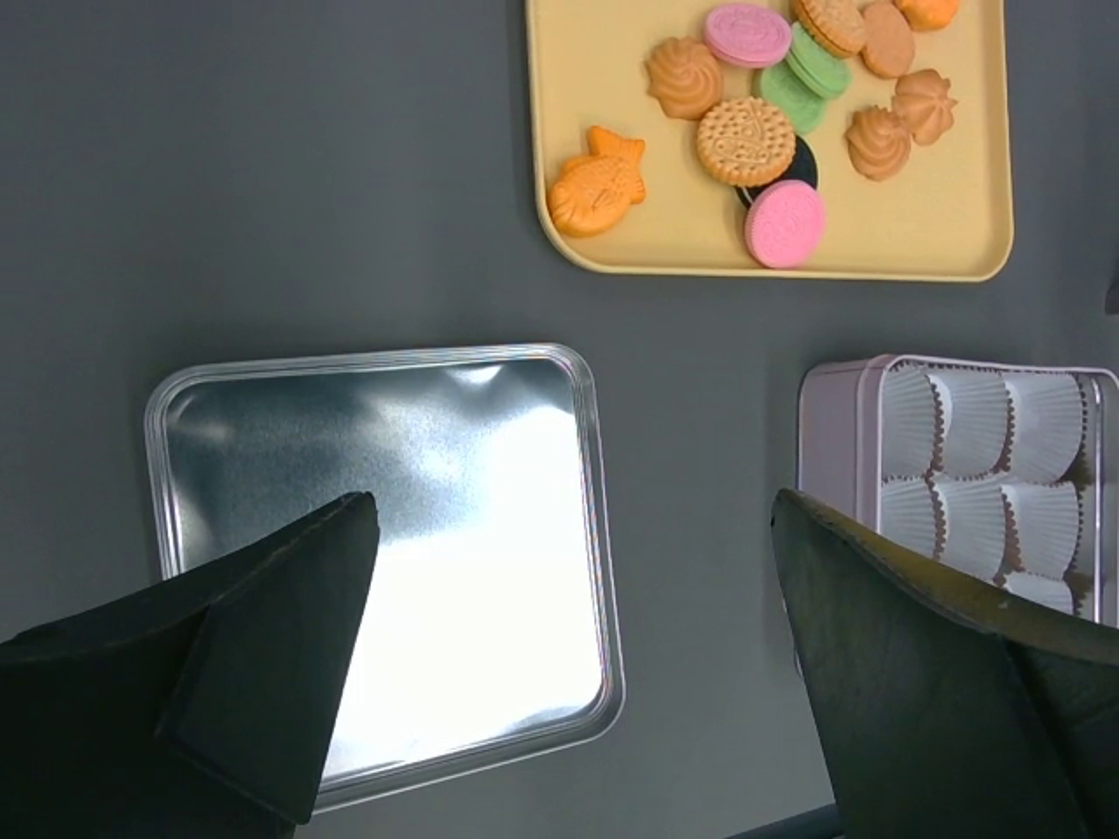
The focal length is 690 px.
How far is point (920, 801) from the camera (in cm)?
8.5
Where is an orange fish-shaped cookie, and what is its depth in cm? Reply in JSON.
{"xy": [600, 182], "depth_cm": 31.3}
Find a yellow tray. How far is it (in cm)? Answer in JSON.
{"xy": [938, 222], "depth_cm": 41.0}
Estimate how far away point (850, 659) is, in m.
0.11
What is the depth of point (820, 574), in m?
0.12
